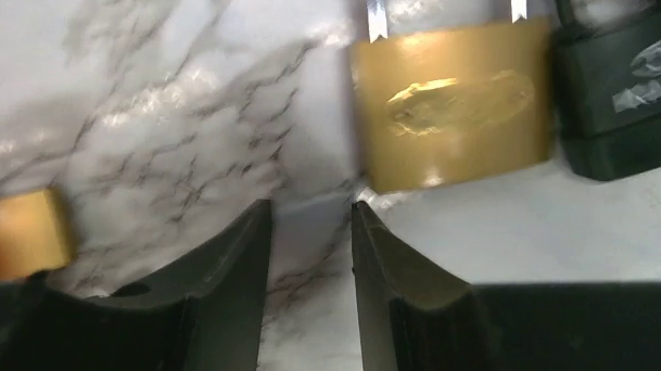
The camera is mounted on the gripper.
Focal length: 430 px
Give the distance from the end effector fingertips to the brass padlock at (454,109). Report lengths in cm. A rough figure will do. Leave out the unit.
6
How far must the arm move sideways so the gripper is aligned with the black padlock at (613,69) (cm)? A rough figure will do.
10 right
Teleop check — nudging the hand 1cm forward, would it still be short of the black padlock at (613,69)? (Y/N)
Y
